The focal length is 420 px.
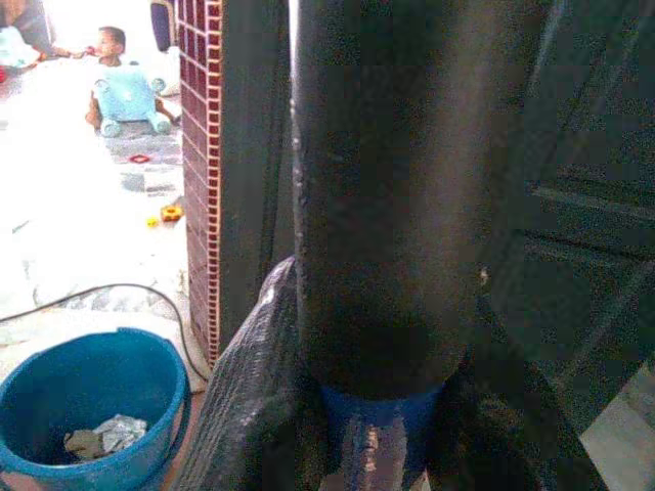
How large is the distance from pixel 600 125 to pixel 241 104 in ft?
1.769

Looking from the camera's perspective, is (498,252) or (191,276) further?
(191,276)

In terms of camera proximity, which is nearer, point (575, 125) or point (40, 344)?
point (575, 125)

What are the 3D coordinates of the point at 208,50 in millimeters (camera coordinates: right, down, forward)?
(-166, -266, 576)

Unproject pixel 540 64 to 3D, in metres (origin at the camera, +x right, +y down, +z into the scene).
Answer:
(0.302, -0.250, 0.585)

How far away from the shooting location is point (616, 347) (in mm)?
851

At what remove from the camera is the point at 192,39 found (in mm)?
622

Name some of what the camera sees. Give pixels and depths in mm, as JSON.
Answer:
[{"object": "bucket", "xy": [87, 410], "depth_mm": 818}]

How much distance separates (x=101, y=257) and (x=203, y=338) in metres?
0.540

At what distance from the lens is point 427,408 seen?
0.061 meters

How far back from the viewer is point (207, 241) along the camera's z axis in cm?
78.0

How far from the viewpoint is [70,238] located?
1346 mm

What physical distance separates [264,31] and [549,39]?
0.393 m

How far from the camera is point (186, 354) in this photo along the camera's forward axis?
3.404 feet

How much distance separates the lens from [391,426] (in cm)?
6.1

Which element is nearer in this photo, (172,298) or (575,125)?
(575,125)

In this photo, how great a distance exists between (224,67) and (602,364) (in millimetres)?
936

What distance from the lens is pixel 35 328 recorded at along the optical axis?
103.9cm
